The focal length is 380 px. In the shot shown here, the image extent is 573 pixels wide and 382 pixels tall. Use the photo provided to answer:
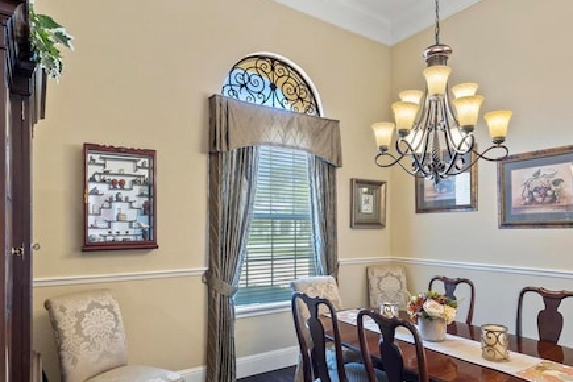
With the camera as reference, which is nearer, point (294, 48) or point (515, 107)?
point (515, 107)

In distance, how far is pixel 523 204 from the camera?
10.4 ft

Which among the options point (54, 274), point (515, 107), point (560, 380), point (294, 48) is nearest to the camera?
point (560, 380)

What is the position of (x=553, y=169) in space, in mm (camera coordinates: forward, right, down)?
(3001, 2254, -182)

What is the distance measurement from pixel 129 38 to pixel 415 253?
11.4 feet

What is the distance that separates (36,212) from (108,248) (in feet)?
1.66

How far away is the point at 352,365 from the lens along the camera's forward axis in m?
2.40

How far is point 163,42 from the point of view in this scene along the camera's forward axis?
335 centimetres

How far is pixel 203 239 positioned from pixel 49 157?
49.4 inches

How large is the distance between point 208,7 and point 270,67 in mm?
757

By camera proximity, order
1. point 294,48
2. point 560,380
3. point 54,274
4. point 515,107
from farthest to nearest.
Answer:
point 294,48, point 515,107, point 54,274, point 560,380

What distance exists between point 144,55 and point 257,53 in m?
1.06

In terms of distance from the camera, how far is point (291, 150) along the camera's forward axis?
396cm

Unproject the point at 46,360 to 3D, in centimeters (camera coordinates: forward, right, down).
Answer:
(275, -167, 120)

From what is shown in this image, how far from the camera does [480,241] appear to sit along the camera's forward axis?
3528 millimetres

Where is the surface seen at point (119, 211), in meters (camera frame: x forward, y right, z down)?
(3.03, -1.26, 0.17)

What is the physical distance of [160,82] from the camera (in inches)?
130

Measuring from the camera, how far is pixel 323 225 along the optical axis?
3.98 m

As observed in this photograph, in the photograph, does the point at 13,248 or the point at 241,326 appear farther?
the point at 241,326

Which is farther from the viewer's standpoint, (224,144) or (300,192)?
(300,192)

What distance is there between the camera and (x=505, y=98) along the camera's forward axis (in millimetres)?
3426

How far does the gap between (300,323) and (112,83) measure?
230 cm

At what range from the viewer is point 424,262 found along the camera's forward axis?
4072 mm
